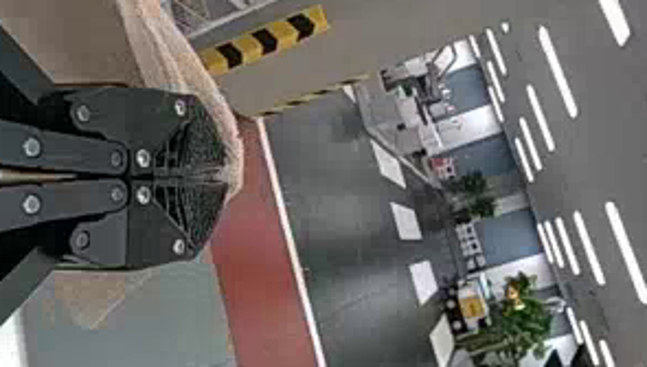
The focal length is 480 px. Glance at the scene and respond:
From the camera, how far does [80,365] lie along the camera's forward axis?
1.458m

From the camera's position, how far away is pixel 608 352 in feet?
28.600

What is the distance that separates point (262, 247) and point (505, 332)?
6600mm

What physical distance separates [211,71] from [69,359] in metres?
1.406

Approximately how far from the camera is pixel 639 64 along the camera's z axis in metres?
3.411

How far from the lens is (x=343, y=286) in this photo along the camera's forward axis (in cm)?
375.1

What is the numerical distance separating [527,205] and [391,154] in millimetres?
5300

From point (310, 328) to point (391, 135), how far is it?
5581 mm

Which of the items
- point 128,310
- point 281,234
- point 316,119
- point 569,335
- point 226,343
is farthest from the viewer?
point 569,335

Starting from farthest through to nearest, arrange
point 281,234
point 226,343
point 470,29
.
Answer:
1. point 281,234
2. point 470,29
3. point 226,343

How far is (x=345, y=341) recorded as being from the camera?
340.3 cm

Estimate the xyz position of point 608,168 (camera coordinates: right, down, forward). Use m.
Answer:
(3.296, -0.175, 5.110)

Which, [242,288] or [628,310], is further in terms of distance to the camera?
[628,310]

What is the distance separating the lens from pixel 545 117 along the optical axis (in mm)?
7552

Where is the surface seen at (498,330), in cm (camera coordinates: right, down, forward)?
(302.6, 253.6, 790.9)

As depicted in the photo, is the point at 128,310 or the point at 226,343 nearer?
the point at 128,310

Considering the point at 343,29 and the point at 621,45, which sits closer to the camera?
the point at 343,29

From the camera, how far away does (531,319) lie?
814.1 cm

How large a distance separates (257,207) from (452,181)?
9.881 m

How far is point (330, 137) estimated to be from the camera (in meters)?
4.816

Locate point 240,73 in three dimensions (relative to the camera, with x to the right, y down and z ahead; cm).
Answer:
(-41.5, -56.3, 250.1)

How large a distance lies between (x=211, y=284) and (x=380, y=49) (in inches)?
58.07

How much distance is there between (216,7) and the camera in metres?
2.168
